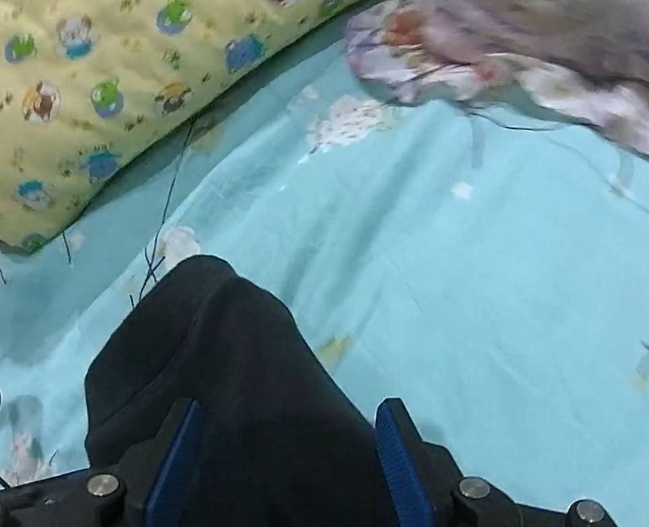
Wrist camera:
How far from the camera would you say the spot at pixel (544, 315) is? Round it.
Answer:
15 cm
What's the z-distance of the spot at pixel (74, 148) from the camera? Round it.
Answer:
25 cm
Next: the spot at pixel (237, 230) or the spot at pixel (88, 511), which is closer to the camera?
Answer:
the spot at pixel (88, 511)
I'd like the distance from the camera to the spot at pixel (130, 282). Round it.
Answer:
26 cm
